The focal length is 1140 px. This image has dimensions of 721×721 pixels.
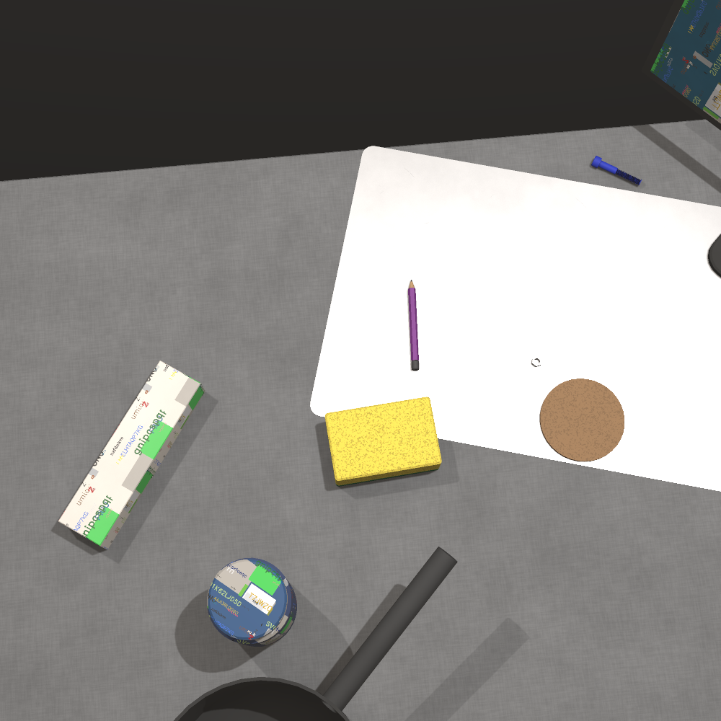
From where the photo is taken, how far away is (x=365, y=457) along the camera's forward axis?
45.10 inches

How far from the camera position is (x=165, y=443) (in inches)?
45.57

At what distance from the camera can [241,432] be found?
1.192m

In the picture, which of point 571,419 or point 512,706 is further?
point 571,419

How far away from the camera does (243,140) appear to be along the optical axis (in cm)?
182.9

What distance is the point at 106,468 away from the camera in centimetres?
114.5

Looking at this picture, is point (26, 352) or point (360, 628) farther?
point (26, 352)

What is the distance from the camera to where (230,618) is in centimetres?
101.7

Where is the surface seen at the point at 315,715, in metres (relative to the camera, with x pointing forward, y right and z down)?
(1.112, -0.044, 0.347)

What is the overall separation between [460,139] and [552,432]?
2.764 feet

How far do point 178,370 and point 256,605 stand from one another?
275 mm

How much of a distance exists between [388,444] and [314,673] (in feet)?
0.779

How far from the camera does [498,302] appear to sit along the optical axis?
4.036ft

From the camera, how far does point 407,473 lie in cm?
116.8

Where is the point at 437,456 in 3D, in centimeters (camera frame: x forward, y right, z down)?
(114.6, 7.7, 9.6)

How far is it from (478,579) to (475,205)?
1.340 ft
